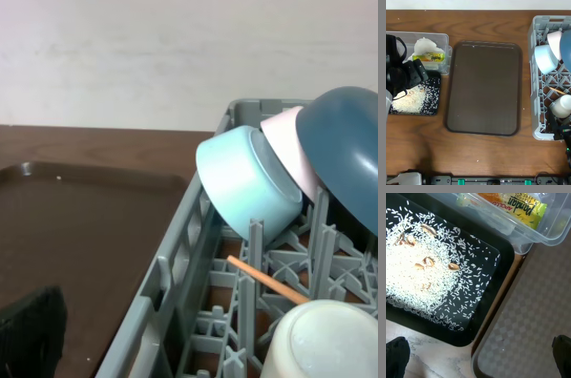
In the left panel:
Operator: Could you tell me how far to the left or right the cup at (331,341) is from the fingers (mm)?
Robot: 47 millimeters right
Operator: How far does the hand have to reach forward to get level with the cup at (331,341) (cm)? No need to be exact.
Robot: 4 centimeters
